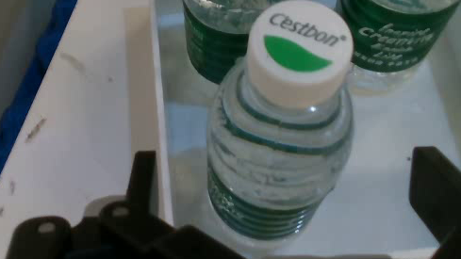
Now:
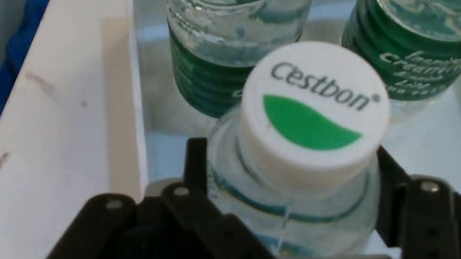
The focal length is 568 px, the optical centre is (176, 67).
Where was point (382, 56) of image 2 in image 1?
[361, 31]
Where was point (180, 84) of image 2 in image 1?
[193, 57]
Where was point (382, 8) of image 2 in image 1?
out of view
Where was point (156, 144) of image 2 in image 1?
[173, 113]
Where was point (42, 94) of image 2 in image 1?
[75, 71]
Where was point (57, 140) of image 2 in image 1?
[87, 109]
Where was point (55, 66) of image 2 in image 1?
[85, 48]
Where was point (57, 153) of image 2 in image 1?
[86, 119]
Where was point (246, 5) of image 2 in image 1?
out of view
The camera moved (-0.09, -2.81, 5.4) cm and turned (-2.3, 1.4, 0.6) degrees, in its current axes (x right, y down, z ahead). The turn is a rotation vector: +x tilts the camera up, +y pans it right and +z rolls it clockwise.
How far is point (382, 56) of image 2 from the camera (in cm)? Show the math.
Match in image 1: (361, 31)
Lens distortion: small
With the camera's turn undone = (361, 31) rotated by (2.3, -1.4, -0.6) degrees = (346, 7)
Shift in y = 7 - 56 = -49 px
Pixels from centre = 7 - 67 = -60 px
Depth = (focal length × move down - pixels from centre × move ahead) / shift = (568 × (-2.81) - (-60) × 5.4) / (-49) = (-1596.08 - (-324)) / (-49) = -1272.08 / (-49) = 26.0 cm
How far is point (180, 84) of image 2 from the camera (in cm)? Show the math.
Match in image 1: (193, 57)
Lens distortion: small
With the camera's turn undone = (193, 57) rotated by (2.3, -1.4, -0.6) degrees = (179, 34)
Shift in y = 34 - 84 = -50 px
Pixels from centre = 34 - 67 = -33 px
Depth = (focal length × move down - pixels from centre × move ahead) / shift = (568 × (-2.81) - (-33) × 5.4) / (-50) = (-1596.08 - (-178.2)) / (-50) = -1417.88 / (-50) = 28.4 cm
